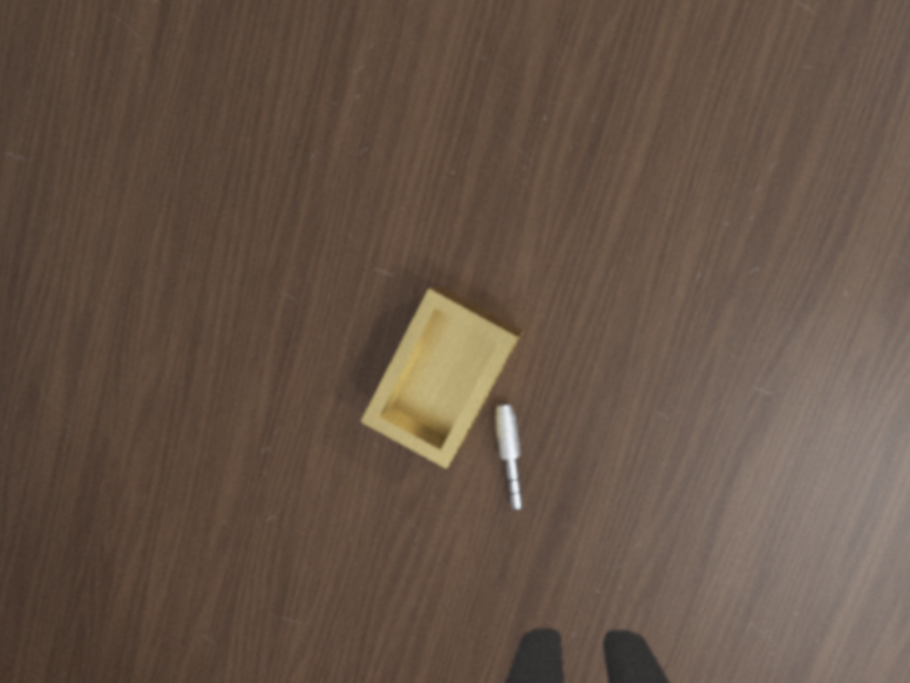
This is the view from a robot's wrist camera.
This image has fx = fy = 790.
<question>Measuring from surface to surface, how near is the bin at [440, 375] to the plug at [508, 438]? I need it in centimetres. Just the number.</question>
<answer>0.7</answer>
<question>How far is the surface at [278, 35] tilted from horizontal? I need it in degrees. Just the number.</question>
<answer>0</answer>
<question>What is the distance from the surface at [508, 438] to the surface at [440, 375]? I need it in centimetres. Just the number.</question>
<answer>5.0</answer>
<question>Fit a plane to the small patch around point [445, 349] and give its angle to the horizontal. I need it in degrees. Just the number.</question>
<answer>0</answer>
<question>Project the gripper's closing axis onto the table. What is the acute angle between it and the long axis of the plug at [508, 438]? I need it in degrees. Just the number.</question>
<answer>82</answer>
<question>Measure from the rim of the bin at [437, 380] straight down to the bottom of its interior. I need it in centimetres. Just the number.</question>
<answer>2.6</answer>
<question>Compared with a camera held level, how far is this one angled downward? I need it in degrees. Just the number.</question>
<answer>79</answer>
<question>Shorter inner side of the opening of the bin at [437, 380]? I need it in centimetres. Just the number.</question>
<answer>3.6</answer>
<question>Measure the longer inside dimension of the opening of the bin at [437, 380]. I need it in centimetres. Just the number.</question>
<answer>6.4</answer>
